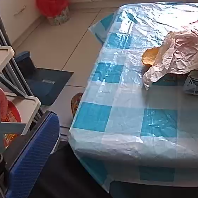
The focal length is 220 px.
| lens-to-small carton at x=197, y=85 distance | 32.9 centimetres. |
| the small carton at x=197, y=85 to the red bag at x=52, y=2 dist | 136.6 centimetres. |
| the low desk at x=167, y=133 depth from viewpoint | 31.8 centimetres. |
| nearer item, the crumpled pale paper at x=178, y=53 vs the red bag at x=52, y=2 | The crumpled pale paper. |
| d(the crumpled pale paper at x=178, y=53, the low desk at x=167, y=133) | 14.8 centimetres. |
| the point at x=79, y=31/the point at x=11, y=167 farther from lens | The point at x=79, y=31. |
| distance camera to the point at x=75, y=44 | 134.2 centimetres. |
